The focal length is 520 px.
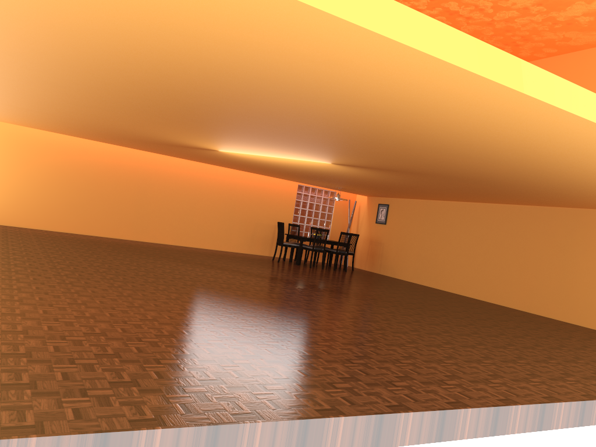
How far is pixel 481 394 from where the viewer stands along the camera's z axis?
3.06 m

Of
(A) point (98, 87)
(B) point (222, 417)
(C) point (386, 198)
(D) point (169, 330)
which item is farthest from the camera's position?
(C) point (386, 198)

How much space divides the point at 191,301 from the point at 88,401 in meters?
2.54

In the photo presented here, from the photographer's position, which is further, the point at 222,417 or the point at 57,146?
the point at 57,146

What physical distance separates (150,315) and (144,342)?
2.45 feet

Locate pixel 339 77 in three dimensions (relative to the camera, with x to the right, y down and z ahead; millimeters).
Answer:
(242, -853, 3007)

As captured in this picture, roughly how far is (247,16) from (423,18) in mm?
809

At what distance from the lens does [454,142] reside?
172 inches

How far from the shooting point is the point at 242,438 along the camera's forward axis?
2092 mm

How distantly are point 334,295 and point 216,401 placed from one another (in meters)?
4.31

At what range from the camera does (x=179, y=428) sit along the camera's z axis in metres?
1.95

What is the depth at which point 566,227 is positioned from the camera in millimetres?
7887

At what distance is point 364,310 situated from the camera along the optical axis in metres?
5.68

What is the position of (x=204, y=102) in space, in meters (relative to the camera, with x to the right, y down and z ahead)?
(-0.78, -1.02, 4.32)

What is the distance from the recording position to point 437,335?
190 inches

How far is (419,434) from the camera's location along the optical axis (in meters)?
2.59

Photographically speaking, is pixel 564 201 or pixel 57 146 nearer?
pixel 564 201

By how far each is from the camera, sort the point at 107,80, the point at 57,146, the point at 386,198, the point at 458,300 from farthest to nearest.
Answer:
the point at 386,198
the point at 57,146
the point at 458,300
the point at 107,80

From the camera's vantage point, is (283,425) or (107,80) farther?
(107,80)

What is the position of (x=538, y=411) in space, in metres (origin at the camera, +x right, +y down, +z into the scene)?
(1.43, 1.12, 3.06)

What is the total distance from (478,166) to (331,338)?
2.60 metres

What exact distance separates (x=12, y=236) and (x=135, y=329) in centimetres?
527

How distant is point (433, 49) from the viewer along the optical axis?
2432 millimetres
